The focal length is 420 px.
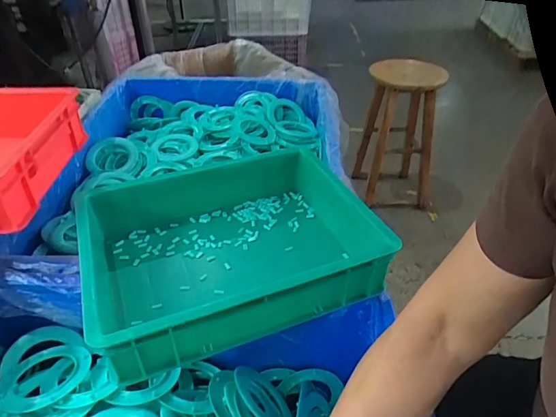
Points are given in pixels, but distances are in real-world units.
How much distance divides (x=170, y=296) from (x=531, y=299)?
0.383m

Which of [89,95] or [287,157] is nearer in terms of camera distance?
[287,157]

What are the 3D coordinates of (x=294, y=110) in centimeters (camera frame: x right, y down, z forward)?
(4.4, -27.0, 115.8)

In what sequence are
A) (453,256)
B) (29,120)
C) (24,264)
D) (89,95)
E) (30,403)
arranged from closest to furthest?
(453,256), (30,403), (24,264), (29,120), (89,95)

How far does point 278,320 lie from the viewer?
47.3cm

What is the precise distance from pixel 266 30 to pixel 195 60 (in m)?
1.188

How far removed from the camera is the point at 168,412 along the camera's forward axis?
50.6 cm

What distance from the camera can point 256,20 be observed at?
266.7 cm

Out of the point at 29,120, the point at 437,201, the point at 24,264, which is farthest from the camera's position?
the point at 437,201

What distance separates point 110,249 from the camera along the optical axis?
58.1 cm

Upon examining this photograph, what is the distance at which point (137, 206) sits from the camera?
59.6 centimetres

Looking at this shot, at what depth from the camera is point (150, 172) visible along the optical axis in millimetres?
894

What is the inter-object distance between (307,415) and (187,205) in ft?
1.159

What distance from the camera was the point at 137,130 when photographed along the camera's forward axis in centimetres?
107.9

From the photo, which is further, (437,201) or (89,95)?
(437,201)

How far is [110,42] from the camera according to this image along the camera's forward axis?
2427 mm

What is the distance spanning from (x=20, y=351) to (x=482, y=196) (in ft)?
5.424

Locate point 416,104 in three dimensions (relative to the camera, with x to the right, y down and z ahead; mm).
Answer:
(548, -411, 1660)

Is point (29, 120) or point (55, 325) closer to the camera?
point (55, 325)

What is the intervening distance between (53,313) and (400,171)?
166.8 centimetres

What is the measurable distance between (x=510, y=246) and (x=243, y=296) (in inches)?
9.53

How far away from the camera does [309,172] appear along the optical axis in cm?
65.5

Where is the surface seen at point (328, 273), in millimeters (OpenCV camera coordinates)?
(53, 69, 448)
